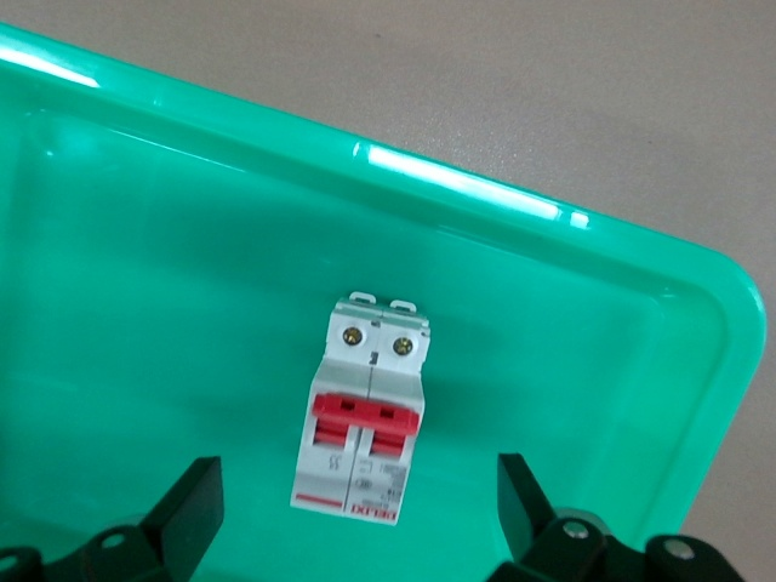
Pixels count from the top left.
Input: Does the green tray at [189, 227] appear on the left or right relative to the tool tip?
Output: The green tray at [189, 227]? left.
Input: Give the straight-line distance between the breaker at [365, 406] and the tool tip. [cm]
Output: About 3.0 cm straight-line.
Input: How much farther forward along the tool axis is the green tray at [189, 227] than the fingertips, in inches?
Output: About 1.7 in.
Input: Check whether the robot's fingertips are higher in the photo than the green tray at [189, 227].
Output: No.
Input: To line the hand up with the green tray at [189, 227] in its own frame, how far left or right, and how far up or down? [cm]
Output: Move the gripper 7.3 cm left and 8.3 cm up.
